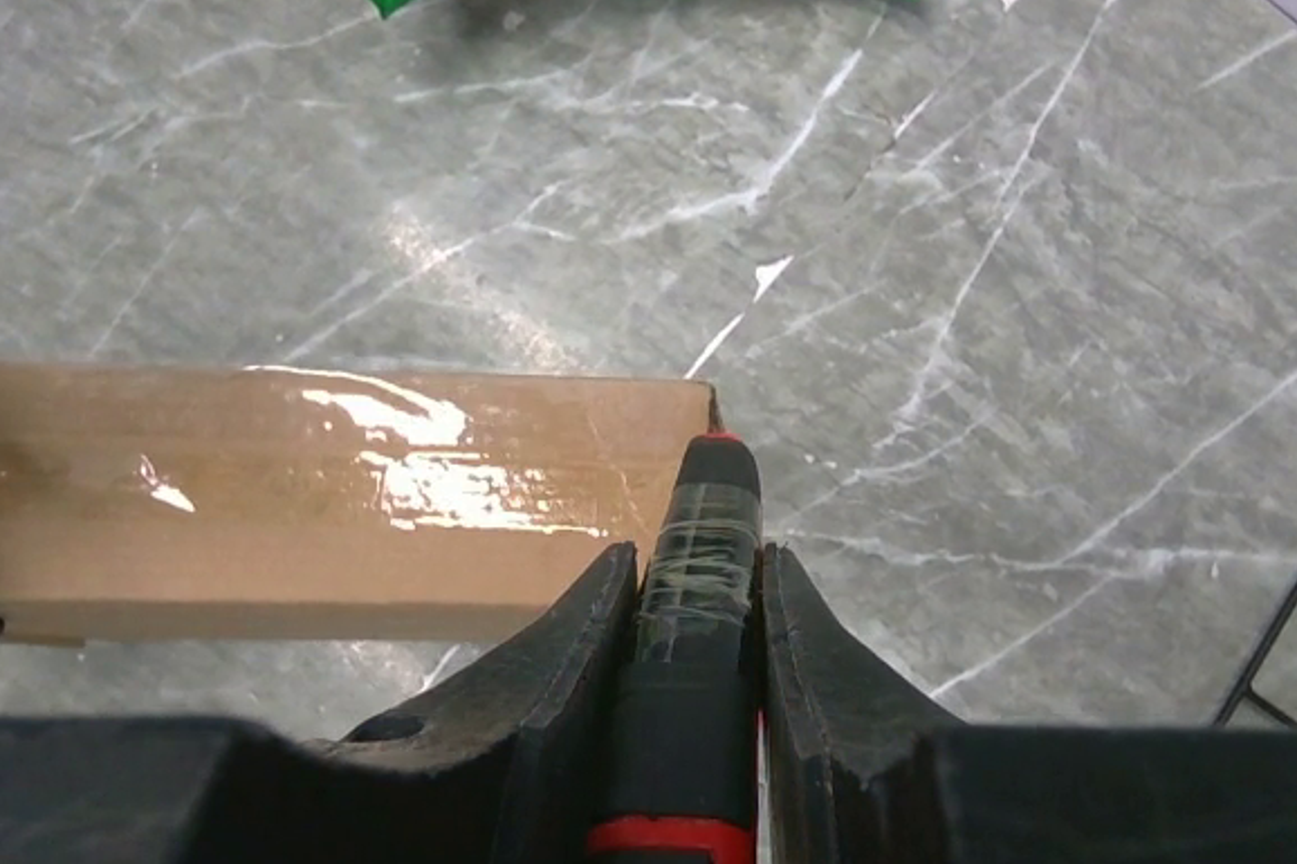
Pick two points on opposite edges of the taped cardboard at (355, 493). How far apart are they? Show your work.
Actual size ≈ 7.0 cm
Edges: (355, 375), (355, 636)
Size in pixels = 636 − 375 = 261 px
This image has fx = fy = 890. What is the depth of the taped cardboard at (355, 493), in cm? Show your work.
Depth = focal length × actual size / size in pixels = 890 × 7.0 / 261 = 23.9 cm
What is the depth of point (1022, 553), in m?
0.42
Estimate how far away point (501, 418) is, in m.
0.23
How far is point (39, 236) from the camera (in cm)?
40.3
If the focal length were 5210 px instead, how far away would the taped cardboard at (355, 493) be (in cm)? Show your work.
Depth = focal length × actual size / size in pixels = 5210 × 7.0 / 261 = 139.7 cm
